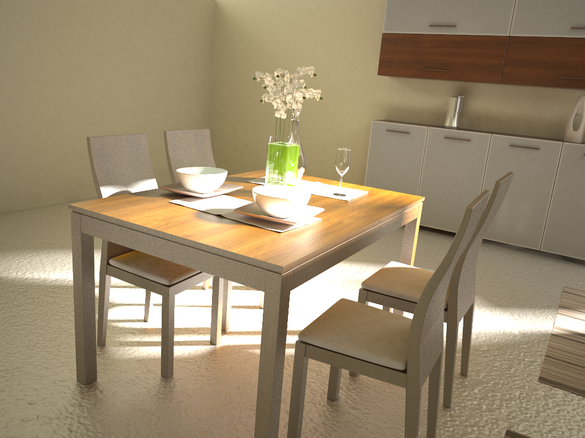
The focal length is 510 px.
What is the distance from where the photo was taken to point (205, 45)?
622 centimetres

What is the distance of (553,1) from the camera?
4.12m

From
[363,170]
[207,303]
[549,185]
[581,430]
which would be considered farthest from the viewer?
[363,170]

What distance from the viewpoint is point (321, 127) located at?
5.79m

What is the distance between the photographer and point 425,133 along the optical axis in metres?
4.86

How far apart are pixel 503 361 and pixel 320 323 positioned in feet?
4.36

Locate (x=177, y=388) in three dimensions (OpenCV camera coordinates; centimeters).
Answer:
(-50, 74, 220)

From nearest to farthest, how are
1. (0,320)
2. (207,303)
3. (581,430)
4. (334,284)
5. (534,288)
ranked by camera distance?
1. (581,430)
2. (0,320)
3. (207,303)
4. (334,284)
5. (534,288)

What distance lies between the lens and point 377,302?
7.47 feet

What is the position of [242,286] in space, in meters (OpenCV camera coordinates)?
(-0.33, 0.45, 3.33)

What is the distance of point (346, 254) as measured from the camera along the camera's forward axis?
193 cm

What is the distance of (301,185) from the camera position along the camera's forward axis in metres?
2.72

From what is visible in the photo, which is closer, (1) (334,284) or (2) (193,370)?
(2) (193,370)

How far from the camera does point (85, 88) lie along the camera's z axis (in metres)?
4.92

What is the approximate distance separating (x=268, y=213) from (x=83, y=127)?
370 cm

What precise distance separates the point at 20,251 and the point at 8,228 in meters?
0.61

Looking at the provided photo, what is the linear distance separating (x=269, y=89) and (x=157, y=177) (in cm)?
393

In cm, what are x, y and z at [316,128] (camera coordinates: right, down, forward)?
(28, -105, 583)

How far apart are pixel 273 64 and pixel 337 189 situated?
12.2 feet

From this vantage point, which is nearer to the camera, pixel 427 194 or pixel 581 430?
pixel 581 430

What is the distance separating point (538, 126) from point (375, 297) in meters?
3.26

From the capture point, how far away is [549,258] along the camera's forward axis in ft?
14.7

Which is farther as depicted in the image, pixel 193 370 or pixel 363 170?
pixel 363 170
